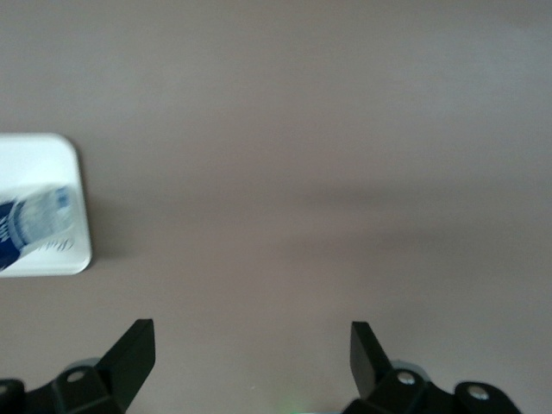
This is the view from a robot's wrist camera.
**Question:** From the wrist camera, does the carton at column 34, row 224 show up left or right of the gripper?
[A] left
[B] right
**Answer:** [A]

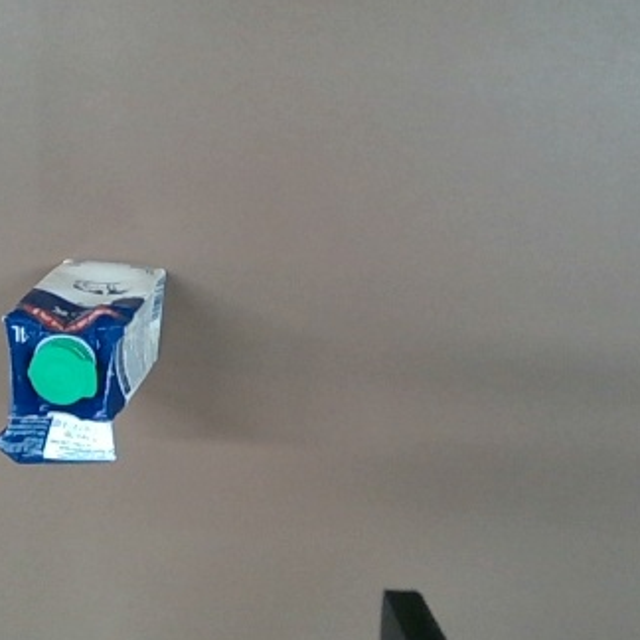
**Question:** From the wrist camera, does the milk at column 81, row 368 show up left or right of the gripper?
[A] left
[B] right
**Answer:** [A]

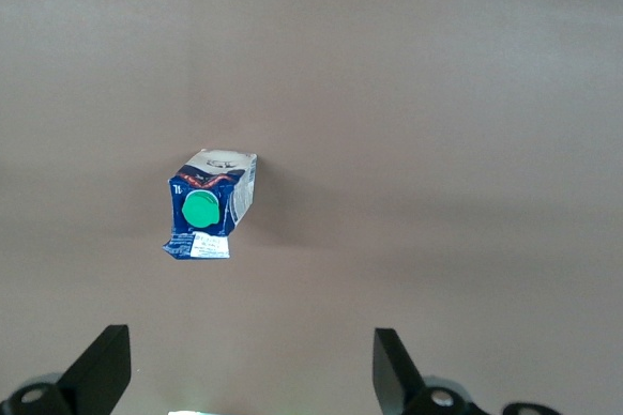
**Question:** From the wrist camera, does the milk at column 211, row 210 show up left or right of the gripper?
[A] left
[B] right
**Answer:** [A]

